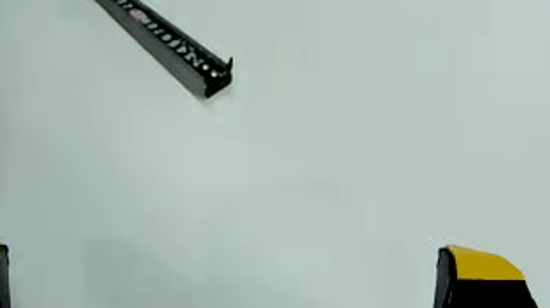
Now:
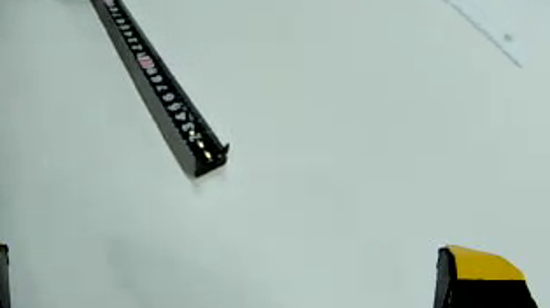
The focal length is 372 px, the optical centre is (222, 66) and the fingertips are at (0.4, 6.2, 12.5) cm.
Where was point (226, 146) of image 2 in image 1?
[229, 63]
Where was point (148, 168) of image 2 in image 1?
[154, 110]
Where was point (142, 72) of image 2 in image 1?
[138, 24]
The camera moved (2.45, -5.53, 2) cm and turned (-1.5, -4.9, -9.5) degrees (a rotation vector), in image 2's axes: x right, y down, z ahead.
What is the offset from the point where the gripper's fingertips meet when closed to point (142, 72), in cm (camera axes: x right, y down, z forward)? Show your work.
In image 1: (138, 24)
Lens distortion: small
Corrected for the turn = (138, 24) rotated by (1.5, 4.9, 9.5) degrees = (179, 4)
Shift in y = 4 - 72 = -68 px
Pixels from centre = 4 - 66 = -62 px
Depth = (focal length · move down - pixels from centre · move ahead) / shift = (372 · (-5.53) - (-62) · 2) / (-68) = (-2057.16 - (-124)) / (-68) = -1933.16 / (-68) = 28.4 cm
Right of the camera = (x - centre x) · depth / focal length = (142 - 222) · 28.4 / 372 = -6.1 cm
Down from the camera = (y - centre y) · depth / focal length = (72 - 66) · 28.4 / 372 = 0.5 cm
From the fingertips = (right, down, depth) - fingertips = (-6.1, 0.5, 28.4) - (0.4, 6.2, 12.5) = (-6.5, -5.7, 15.9) cm
Is that point where the fingertips would close? no
